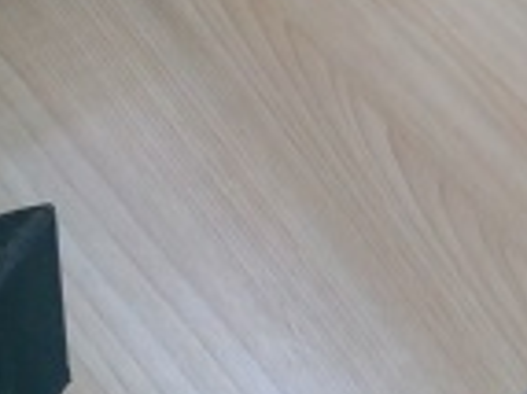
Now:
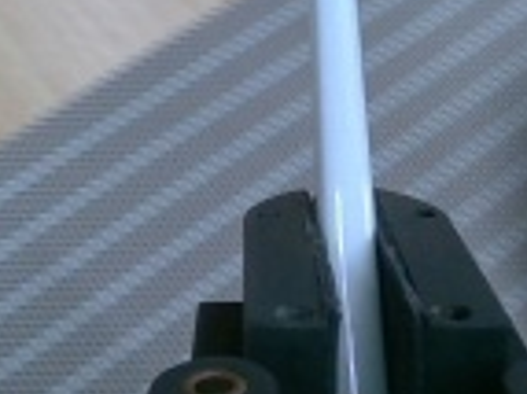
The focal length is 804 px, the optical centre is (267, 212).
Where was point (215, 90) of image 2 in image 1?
out of view
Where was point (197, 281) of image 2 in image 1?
out of view
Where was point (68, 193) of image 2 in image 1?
out of view
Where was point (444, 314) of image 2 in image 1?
on the gripper
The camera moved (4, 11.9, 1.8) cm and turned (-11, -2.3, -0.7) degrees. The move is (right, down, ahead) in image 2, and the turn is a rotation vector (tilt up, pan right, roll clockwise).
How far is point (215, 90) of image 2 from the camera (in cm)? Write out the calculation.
In image 1: out of view, so can't triangulate
Depth by eye ≈ 22.1 cm
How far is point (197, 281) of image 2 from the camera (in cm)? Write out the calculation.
In image 1: out of view, so can't triangulate
Depth by eye ≈ 20.4 cm
